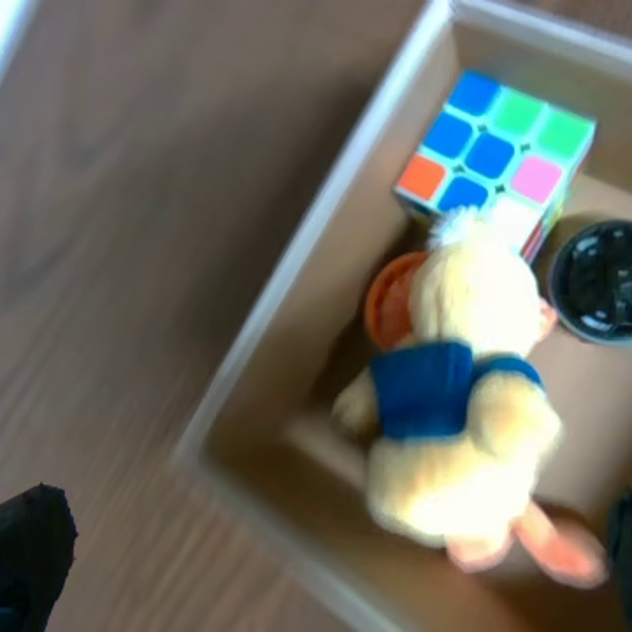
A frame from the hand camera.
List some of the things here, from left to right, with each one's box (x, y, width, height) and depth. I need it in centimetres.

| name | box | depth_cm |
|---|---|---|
| yellow plush toy | [334, 209, 272, 377] | 19.5 |
| orange round object | [363, 253, 64, 98] | 24.6 |
| rubik's cube | [395, 70, 200, 192] | 21.3 |

